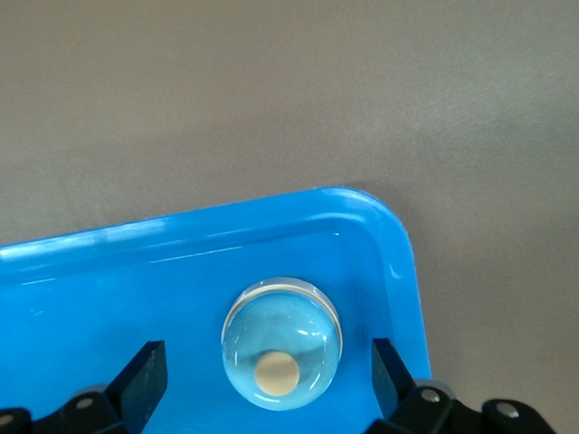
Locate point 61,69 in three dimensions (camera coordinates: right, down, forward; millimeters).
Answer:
(-126, -82, 189)

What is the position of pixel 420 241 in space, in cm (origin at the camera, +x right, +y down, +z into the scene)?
(6.9, 1.3, 18.8)

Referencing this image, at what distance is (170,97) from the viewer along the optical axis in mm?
188

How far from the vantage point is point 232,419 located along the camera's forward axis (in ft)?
0.66

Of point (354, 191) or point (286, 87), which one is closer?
point (354, 191)

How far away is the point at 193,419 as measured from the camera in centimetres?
20.2

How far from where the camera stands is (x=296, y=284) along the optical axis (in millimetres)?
183

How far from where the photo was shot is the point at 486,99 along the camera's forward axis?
180 millimetres

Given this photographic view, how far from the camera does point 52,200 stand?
19.6 cm

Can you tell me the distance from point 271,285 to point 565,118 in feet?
0.57

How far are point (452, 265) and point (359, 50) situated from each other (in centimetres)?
12.4

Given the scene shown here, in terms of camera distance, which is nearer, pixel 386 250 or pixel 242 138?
pixel 386 250

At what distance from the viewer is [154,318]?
0.20 metres

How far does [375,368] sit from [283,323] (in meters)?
0.04

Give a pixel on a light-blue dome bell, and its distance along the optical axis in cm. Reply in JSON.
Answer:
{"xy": [282, 328], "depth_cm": 16.0}

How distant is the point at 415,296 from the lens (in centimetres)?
16.0

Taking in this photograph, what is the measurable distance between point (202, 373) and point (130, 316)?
0.172 feet
